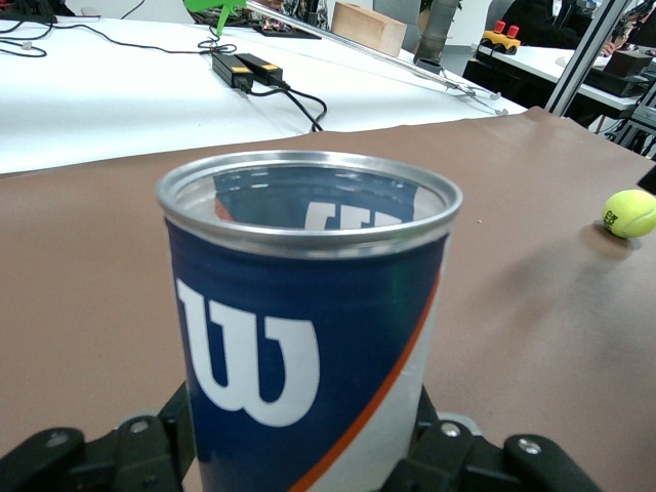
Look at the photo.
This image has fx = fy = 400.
Measured in the wrist cam image, the blue can's vertical distance from the end effector's aim line is 52 millimetres up.
The sideways correction needed to align the end effector with the blue can is 5 millimetres to the right.
